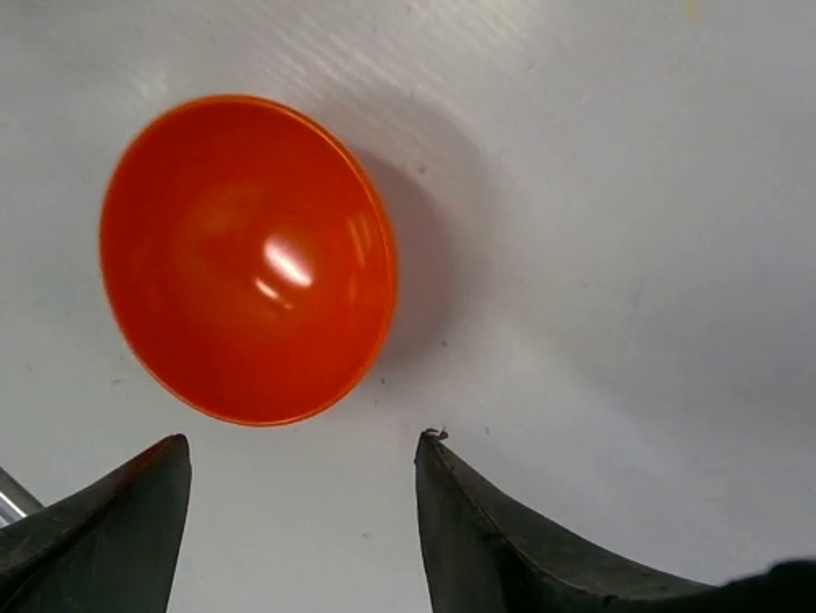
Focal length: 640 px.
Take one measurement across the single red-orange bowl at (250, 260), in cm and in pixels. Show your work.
Actual size ≈ 11.2 cm
Edge pixels: (157, 120), (338, 400)
Size in pixels = √((338 − 157)² + (400 − 120)²) = 333 px
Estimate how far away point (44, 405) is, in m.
0.354
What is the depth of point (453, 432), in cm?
26.8
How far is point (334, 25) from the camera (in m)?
0.235
